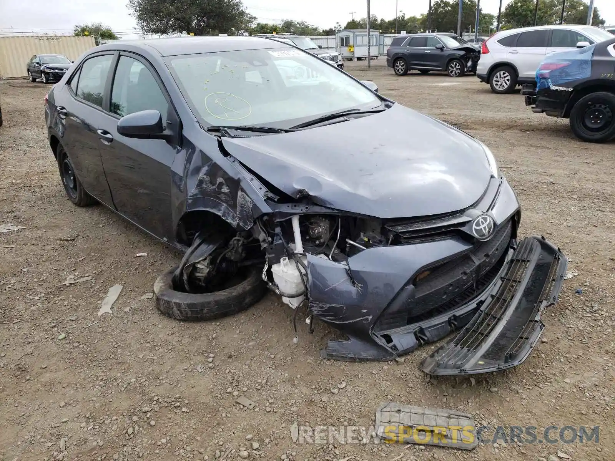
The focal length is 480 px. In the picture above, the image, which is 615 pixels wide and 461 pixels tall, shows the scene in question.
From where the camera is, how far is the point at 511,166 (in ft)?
19.8

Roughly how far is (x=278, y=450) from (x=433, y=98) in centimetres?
1164

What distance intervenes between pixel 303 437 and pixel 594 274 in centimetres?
242

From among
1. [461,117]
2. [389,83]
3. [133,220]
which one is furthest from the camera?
[389,83]

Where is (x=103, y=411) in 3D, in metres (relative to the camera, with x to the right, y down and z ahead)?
(-1.02, 0.90, 2.37)

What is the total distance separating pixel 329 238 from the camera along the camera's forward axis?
2543 mm

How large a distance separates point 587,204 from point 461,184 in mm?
2775

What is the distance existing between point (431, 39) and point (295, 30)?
215 ft

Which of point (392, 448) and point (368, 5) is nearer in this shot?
point (392, 448)

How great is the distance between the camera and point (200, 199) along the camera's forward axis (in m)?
2.85

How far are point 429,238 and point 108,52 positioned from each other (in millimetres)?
3237

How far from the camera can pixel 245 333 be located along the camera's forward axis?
291 centimetres

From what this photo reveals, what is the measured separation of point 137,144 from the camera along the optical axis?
3383 millimetres

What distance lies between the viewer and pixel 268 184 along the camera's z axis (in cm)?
256

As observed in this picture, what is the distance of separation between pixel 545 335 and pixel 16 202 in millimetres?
5631

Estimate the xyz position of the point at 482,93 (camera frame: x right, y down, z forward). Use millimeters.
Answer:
(4774, -3755, 12992)

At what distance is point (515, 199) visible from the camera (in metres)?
2.86

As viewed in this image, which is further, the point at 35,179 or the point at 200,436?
the point at 35,179

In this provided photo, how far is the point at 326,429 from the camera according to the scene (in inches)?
86.0

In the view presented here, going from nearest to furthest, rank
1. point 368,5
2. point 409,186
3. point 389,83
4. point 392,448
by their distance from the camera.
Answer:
point 392,448, point 409,186, point 389,83, point 368,5

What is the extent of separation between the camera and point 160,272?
3.79 meters

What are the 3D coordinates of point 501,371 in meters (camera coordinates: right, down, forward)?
(0.98, 0.71, 2.40)

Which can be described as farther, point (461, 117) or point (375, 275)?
point (461, 117)
